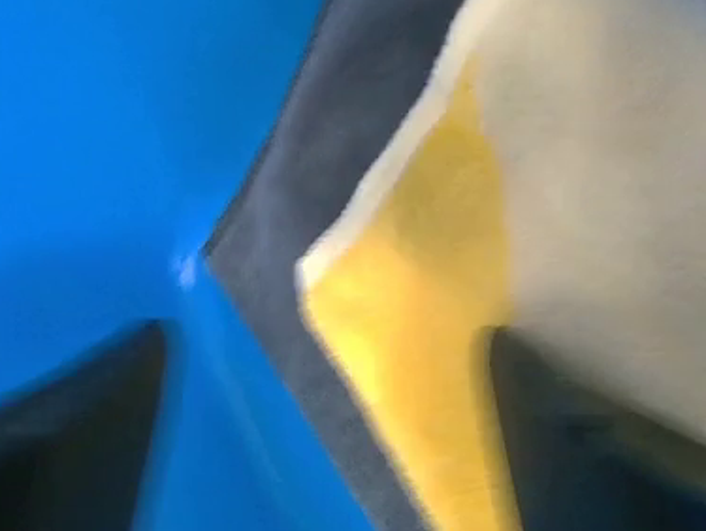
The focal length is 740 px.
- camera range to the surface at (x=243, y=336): 27 cm
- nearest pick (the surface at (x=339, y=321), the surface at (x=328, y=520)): The surface at (x=339, y=321)
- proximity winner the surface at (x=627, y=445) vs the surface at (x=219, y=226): The surface at (x=627, y=445)
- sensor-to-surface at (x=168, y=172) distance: 24 cm
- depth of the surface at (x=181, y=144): 23 cm
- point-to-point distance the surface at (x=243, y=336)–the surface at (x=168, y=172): 7 cm
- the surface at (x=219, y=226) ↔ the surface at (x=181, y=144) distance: 4 cm
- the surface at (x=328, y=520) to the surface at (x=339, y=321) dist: 11 cm
